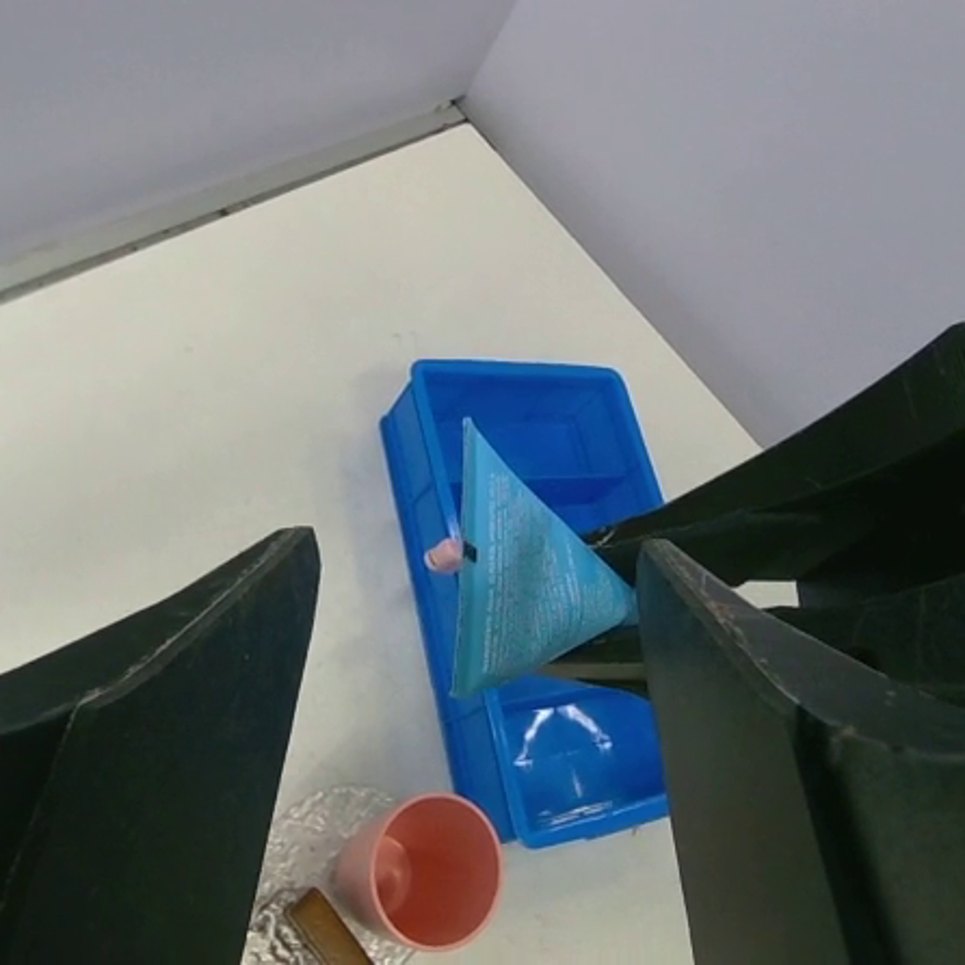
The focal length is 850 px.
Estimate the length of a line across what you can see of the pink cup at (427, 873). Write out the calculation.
Actual size ≈ 8.3 cm
Opposite edges: (372, 929), (485, 816)
Apparent size = √((485 - 372)² + (929 - 816)²) = 160 px
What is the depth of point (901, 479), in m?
0.18
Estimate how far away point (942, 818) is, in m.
0.05
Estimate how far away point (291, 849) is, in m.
0.53
